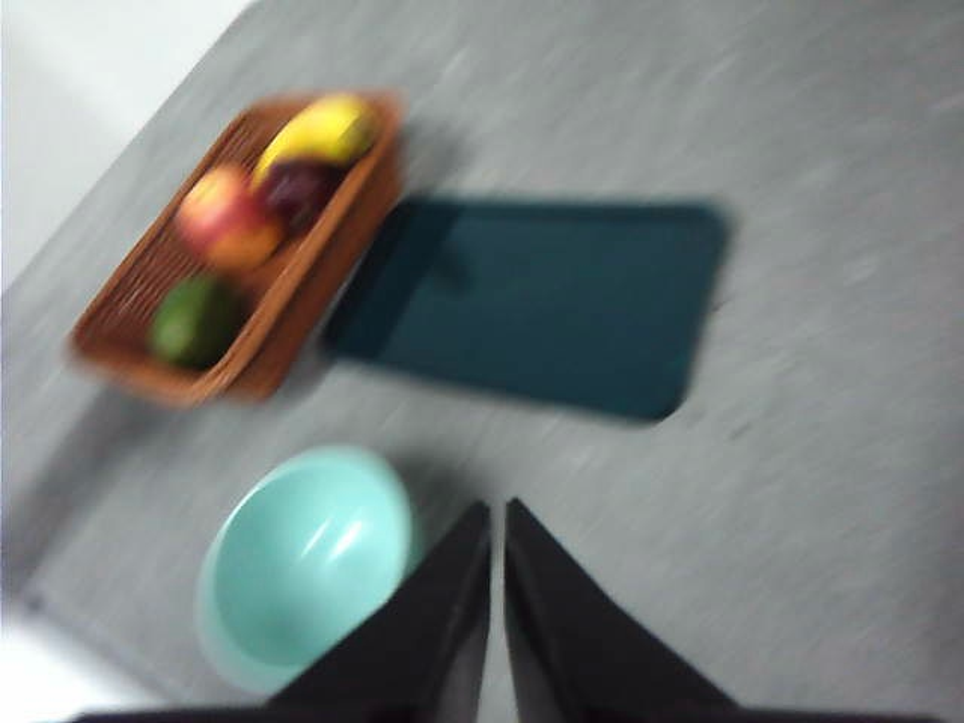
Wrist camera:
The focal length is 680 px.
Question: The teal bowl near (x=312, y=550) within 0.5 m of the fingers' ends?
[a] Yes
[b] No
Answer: a

